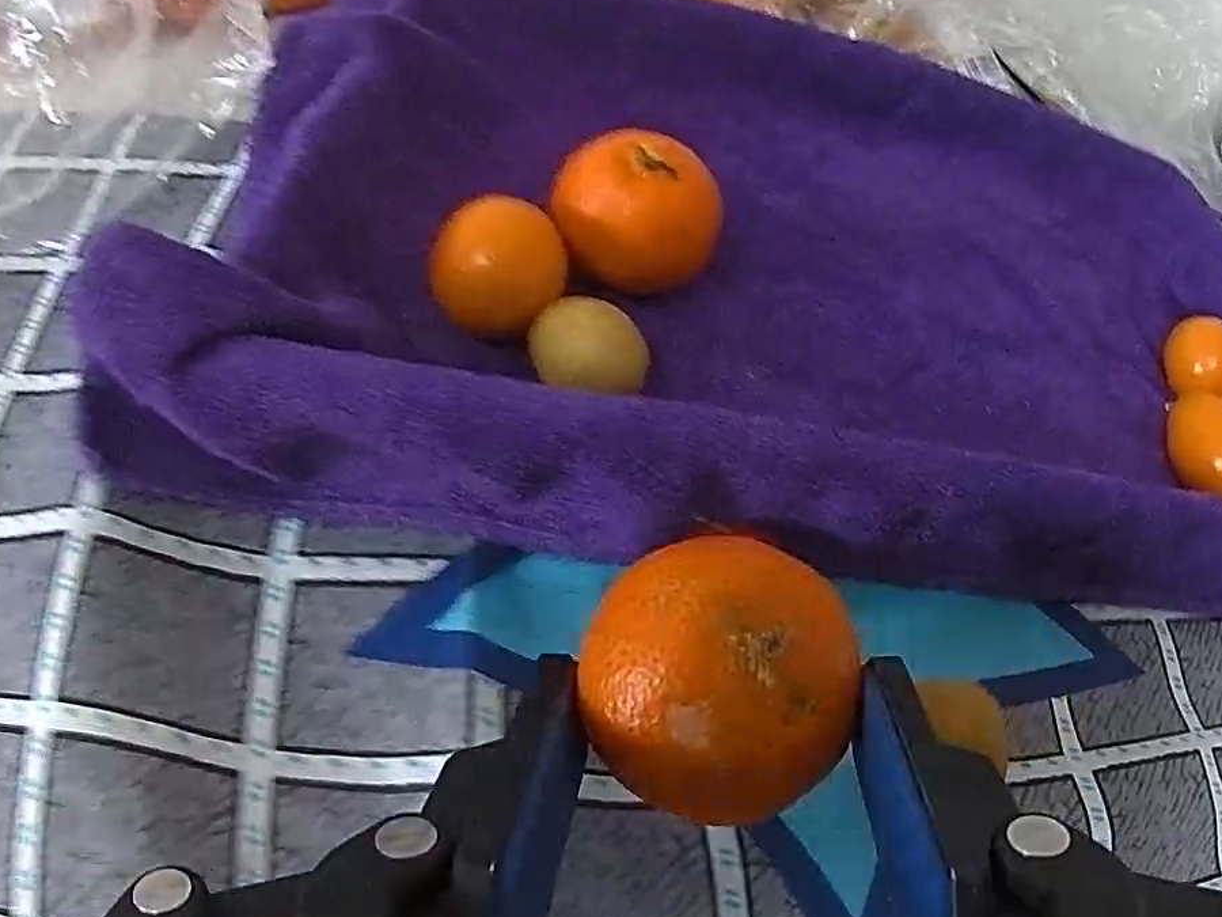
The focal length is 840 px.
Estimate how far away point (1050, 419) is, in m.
0.233
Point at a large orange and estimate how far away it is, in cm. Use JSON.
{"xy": [720, 654], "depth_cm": 10.4}
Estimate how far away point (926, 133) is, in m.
0.308
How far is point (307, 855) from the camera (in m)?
0.115
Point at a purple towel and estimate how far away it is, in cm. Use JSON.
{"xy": [909, 372], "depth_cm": 22.5}
